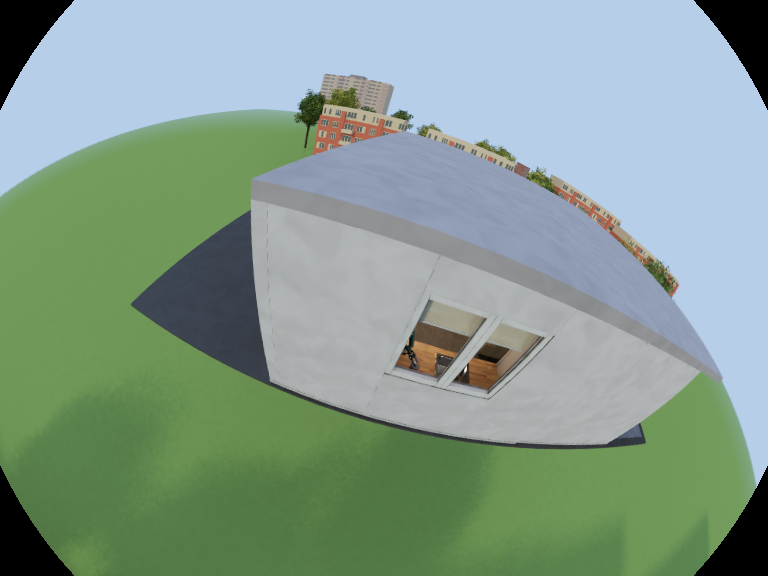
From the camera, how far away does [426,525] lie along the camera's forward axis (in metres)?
10.322

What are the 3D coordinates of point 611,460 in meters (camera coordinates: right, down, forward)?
(23.490, 17.811, 14.262)

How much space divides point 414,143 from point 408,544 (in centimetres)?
1850.1

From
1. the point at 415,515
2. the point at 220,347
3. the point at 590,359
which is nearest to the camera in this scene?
the point at 590,359

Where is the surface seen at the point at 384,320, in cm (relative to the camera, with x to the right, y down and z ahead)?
(0.4, 25.4, 197.9)

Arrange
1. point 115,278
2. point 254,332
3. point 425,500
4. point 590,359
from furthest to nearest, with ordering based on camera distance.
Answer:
1. point 115,278
2. point 425,500
3. point 254,332
4. point 590,359

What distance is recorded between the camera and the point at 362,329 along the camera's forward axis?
2.090m

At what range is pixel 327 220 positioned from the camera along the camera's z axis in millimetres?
1554

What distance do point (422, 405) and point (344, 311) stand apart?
61.16 inches

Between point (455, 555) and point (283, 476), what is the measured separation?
11539 millimetres

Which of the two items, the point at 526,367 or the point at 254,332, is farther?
the point at 254,332

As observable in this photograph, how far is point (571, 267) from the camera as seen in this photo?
5.866 ft

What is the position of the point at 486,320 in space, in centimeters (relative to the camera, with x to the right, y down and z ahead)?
(77.3, 24.5, 180.7)

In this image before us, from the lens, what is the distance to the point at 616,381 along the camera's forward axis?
6.607ft

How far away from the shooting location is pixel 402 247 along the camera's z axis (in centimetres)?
157.4

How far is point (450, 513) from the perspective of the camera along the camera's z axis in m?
11.074

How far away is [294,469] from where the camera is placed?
1154.4cm

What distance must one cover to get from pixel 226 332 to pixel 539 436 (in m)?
5.209

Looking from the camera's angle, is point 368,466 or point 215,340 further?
point 368,466

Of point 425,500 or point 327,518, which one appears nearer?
point 327,518

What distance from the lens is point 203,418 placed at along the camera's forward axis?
11.796 meters

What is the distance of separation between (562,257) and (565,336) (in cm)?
70.9

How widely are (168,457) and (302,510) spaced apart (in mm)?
8735
